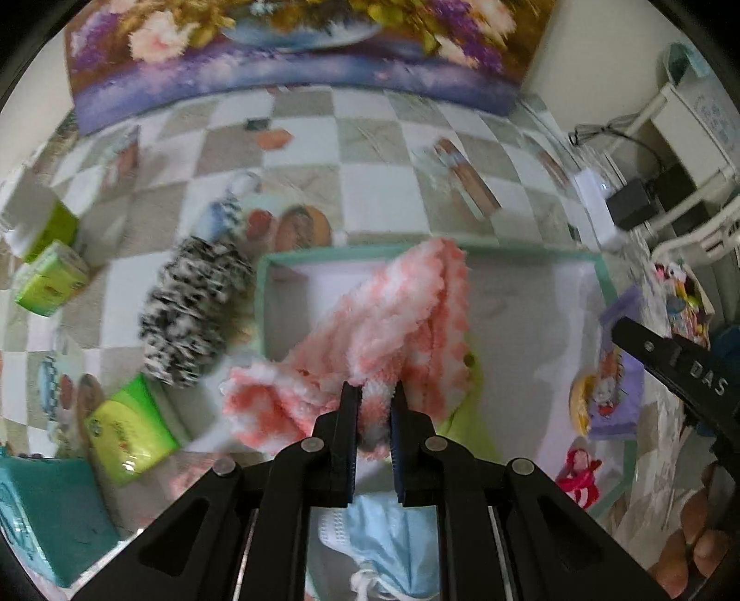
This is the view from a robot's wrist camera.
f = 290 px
From the pink-and-white fluffy cloth @ (393, 315) to the shallow mint-rimmed tray @ (486, 252) it is 100 mm.
From the blue face mask @ (393, 546) to the point at (486, 205) it is 257 mm.
From the point at (582, 323) to the point at (255, 156) it is 322 mm.
From the point at (528, 152) to the point at (178, 311) it is 389 mm.
From the point at (562, 481) to the point at (182, 349) it is 278 mm.
